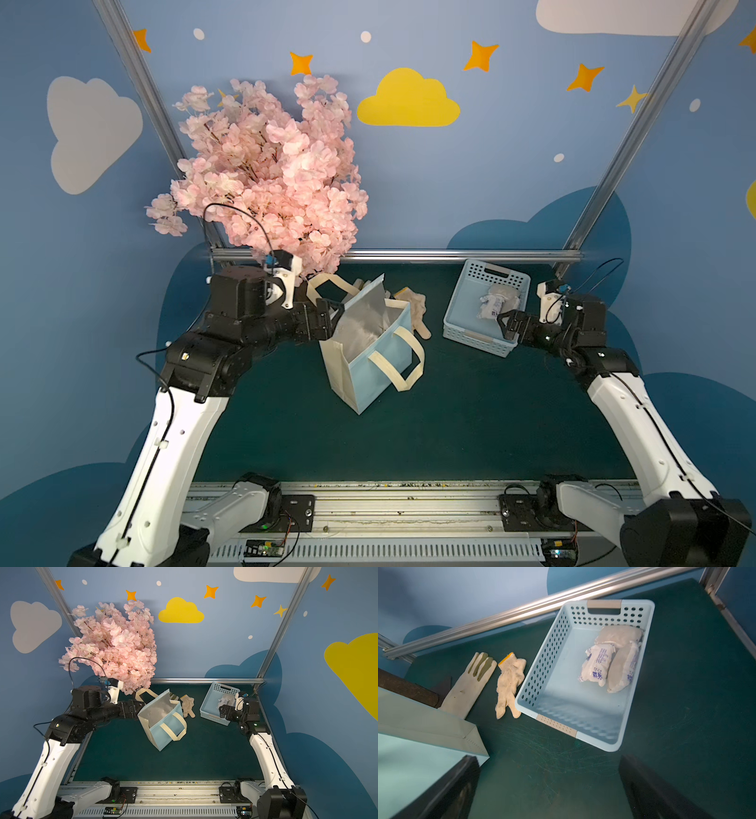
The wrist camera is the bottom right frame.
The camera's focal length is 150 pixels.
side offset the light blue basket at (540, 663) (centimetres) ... left 1.7
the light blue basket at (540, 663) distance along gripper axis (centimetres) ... 29.5
